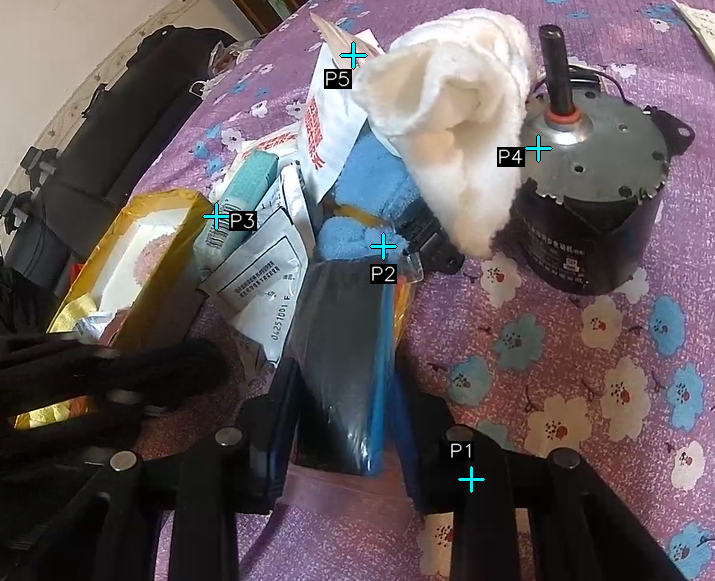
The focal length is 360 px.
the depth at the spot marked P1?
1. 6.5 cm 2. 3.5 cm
1
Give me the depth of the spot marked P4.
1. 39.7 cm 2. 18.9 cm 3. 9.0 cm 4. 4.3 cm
3
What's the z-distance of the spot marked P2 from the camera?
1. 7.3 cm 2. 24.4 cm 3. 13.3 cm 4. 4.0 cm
3
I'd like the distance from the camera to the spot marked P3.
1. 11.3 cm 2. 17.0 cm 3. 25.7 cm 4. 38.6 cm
2
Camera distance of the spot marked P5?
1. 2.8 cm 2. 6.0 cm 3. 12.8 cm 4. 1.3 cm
3
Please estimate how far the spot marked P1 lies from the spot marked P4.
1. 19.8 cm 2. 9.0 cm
2
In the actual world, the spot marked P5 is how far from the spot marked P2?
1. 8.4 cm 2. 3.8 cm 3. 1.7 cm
1
